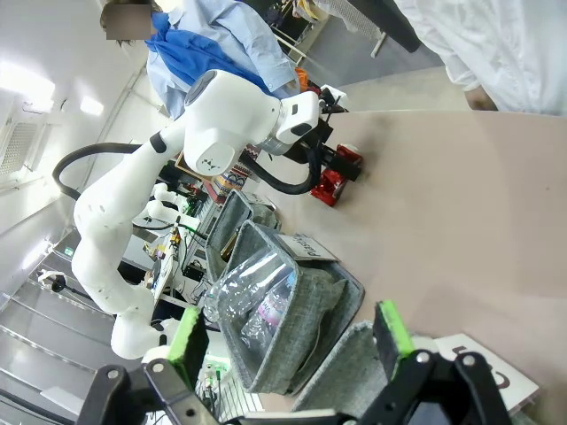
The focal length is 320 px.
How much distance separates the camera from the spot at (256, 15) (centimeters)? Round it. 100 centimeters.
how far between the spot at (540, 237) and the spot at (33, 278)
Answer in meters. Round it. 4.43 meters.
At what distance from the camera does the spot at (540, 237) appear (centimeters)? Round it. 25 centimeters.
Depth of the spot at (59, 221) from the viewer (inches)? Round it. 164 inches.
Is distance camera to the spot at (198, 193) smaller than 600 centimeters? Yes.
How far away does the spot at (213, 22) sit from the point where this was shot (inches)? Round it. 40 inches.
